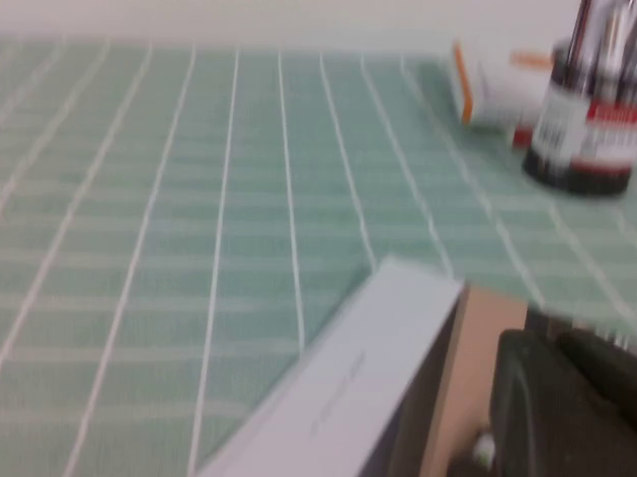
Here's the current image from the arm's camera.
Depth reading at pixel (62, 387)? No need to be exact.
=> About 11 in.
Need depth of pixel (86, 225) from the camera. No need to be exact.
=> About 16 in.
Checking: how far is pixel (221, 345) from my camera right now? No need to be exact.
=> About 13 in.
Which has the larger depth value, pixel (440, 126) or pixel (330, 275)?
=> Pixel (440, 126).
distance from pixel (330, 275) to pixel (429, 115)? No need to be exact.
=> About 12 in.
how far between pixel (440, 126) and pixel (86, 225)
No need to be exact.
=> About 14 in.
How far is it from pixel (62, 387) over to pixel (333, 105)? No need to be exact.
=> About 17 in.
